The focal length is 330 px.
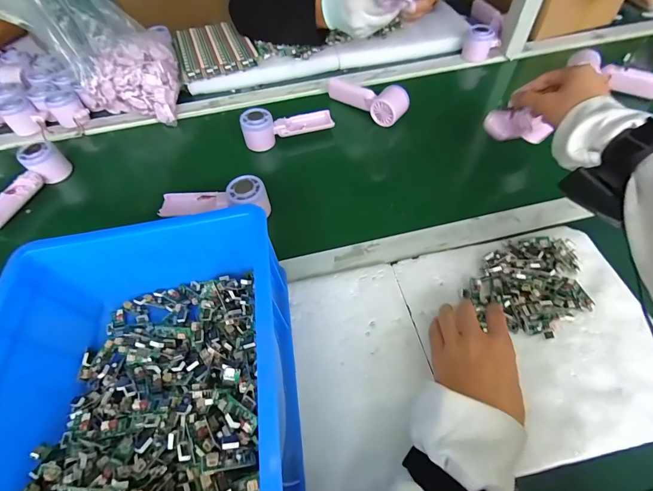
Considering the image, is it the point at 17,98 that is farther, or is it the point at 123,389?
the point at 17,98

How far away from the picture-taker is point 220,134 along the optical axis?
803mm

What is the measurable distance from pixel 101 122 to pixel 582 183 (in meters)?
0.81

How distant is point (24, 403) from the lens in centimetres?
30.9

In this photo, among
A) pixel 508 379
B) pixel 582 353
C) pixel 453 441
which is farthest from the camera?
pixel 582 353

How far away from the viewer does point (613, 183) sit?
336 millimetres

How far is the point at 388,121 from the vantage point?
0.62 meters

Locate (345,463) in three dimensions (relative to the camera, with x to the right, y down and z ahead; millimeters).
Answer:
(19, 213, 325)

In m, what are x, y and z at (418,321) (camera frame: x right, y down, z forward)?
(0.112, 0.092, 0.402)

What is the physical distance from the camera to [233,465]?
0.826ft

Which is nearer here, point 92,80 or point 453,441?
point 453,441

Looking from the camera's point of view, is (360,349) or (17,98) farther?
(17,98)

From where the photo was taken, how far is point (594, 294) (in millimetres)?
407

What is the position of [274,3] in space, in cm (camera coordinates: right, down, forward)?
(-11.3, -52.7, 72.7)

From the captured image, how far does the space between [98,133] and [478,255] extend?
29.36 inches

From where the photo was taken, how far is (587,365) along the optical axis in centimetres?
36.3

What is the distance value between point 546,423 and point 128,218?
2.917ft

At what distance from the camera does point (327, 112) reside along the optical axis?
2.063 feet

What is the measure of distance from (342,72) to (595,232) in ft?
1.89

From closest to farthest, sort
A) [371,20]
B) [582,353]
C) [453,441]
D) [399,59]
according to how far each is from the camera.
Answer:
[453,441]
[582,353]
[371,20]
[399,59]

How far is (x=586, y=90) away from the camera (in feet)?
1.23

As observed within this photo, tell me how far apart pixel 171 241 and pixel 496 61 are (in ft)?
2.58

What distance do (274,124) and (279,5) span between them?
1.108 ft
